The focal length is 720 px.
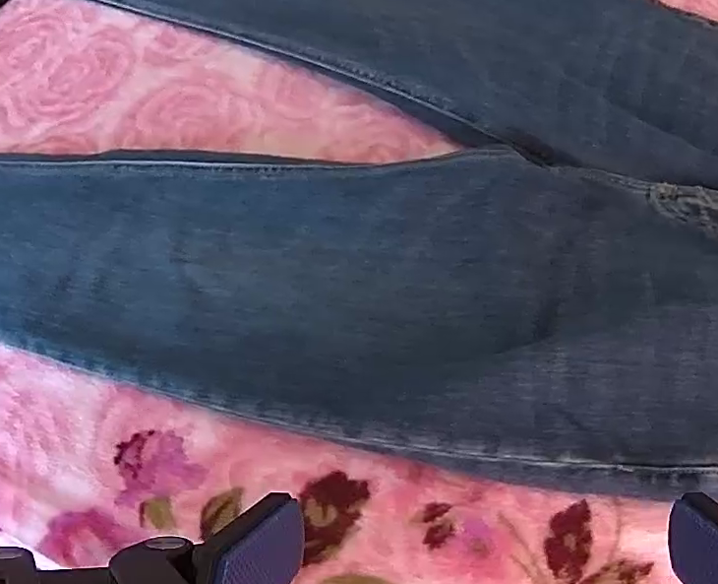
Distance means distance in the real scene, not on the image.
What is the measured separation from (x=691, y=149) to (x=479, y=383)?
25.4cm

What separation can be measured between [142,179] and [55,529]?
0.857ft

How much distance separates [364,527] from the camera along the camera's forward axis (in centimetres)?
41.1

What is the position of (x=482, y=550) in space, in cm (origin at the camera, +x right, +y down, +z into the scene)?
(6.8, 14.7, 39.6)

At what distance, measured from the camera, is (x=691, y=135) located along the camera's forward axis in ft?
1.67

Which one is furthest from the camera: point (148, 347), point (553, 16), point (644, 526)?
point (553, 16)

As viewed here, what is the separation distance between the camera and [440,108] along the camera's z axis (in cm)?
54.2

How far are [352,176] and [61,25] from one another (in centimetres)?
39.7

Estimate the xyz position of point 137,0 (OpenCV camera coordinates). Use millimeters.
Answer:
(-226, -287, 664)

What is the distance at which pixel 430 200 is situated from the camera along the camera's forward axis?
485 millimetres

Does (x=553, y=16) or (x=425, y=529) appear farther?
(x=553, y=16)

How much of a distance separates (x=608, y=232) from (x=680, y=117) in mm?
135

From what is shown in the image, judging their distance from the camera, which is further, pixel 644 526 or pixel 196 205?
pixel 196 205

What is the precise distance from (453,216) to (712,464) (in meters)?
0.23

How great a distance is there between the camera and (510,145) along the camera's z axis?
1.709ft

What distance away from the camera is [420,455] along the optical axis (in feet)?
1.38

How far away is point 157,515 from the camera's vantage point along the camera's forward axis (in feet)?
1.41

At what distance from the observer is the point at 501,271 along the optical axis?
1.513ft

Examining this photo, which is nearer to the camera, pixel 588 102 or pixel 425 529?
pixel 425 529

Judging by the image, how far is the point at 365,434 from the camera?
425 mm

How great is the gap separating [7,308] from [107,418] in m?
0.12

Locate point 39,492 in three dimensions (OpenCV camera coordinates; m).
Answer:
(-0.217, 0.128, 0.444)

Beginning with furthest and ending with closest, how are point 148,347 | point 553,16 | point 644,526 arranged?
point 553,16 > point 148,347 > point 644,526
